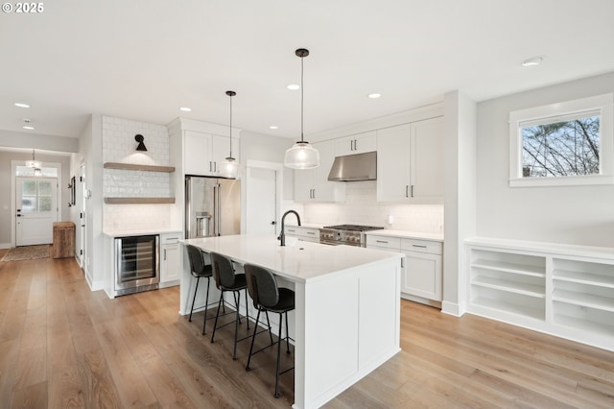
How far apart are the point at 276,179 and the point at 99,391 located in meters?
4.37

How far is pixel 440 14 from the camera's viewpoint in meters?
2.10

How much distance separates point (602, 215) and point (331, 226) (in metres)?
3.50

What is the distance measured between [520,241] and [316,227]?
2.96 metres

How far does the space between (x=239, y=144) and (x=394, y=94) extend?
289 centimetres

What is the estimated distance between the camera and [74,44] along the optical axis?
2471 millimetres

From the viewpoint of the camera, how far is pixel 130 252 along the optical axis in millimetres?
4406

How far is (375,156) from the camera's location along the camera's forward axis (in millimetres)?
4734

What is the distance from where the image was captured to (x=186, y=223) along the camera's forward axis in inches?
190

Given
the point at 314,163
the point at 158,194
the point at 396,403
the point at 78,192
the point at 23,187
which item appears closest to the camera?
the point at 396,403

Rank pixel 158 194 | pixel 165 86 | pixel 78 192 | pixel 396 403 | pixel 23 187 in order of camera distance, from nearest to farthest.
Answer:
pixel 396 403 < pixel 165 86 < pixel 158 194 < pixel 78 192 < pixel 23 187

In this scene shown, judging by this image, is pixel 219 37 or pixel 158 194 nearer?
pixel 219 37

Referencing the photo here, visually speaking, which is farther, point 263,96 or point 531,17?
point 263,96

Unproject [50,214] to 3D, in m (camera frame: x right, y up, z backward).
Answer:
(-7.55, -0.30, -8.97)

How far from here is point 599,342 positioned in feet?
9.21

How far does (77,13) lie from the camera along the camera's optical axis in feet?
6.83

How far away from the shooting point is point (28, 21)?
2.16 metres

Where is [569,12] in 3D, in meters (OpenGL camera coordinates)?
(1.78, 1.30, -2.07)

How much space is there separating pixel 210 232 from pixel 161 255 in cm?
81

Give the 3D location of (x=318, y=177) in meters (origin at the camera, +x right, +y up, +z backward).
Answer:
(0.21, 0.51, -5.72)

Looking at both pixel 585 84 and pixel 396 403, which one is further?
pixel 585 84

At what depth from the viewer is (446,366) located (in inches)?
98.0

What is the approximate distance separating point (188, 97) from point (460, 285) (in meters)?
4.00
